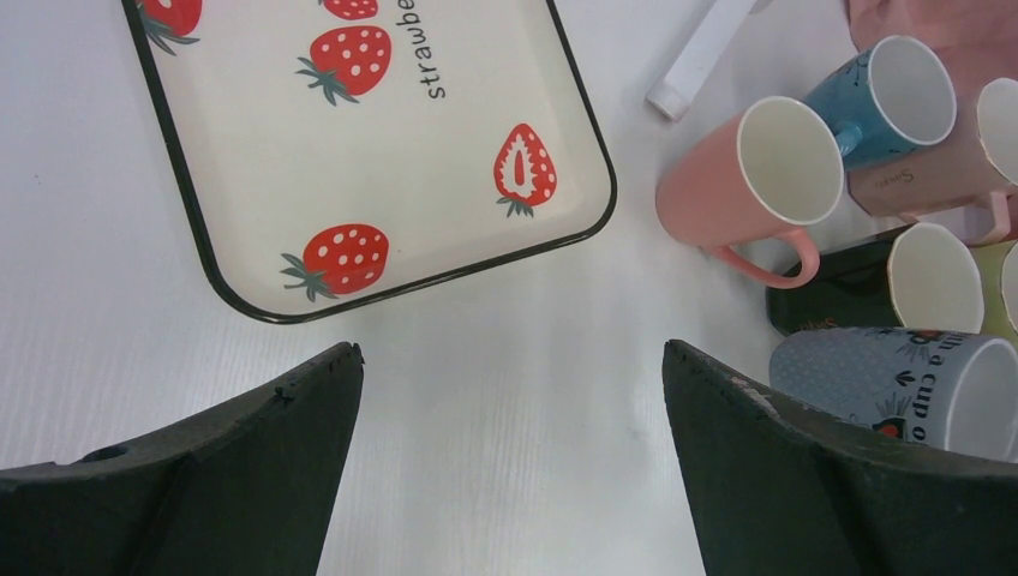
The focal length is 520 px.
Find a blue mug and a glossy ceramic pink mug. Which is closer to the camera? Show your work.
Blue mug: at (885, 105), depth ≈ 37.3 cm
Glossy ceramic pink mug: at (726, 186), depth ≈ 30.9 cm
Compare the depths: 30.9 < 37.3
Closer: glossy ceramic pink mug
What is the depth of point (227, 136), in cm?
30.3
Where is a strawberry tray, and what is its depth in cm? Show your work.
Location: (390, 161)
Edges: (176, 172), (571, 56)
Apparent span = √((571 - 176)² + (172 - 56)²) = 412 px
Physical span ≈ 27.0 cm
Distance from the camera = focal length × physical span / apparent span = 520 × 27.0 / 412 = 34.1 cm
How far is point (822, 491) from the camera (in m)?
0.071
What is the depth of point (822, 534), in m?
0.071
